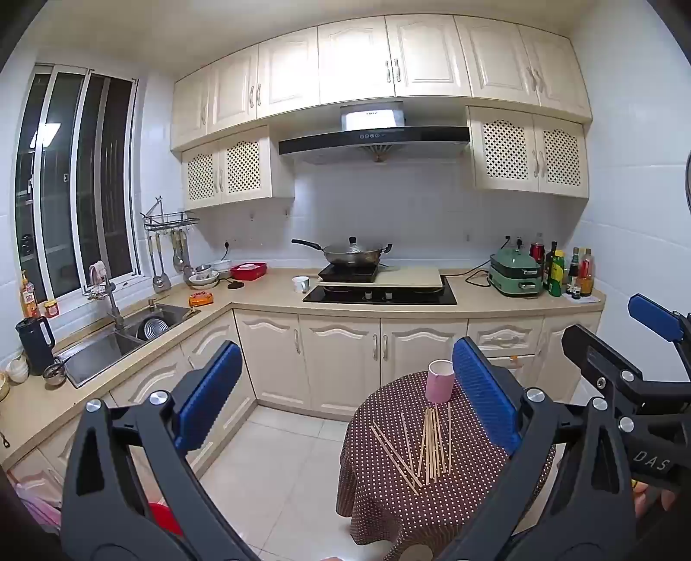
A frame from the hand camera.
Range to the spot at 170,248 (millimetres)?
1496 millimetres.
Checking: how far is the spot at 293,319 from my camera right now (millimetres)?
1281 millimetres.
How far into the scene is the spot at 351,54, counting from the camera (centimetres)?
102.0 centimetres.
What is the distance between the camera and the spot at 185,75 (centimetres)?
125.1 centimetres.
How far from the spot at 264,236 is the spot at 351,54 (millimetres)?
1329 millimetres.
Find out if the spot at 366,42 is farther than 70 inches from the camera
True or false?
False.
